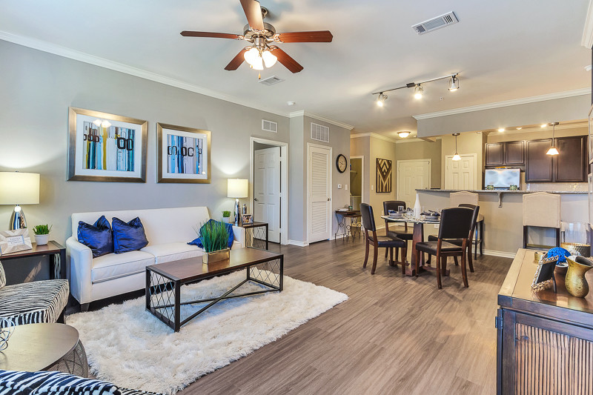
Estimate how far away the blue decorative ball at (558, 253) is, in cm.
135.7
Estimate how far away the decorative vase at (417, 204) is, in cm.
416.4
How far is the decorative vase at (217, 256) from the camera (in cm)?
280.0
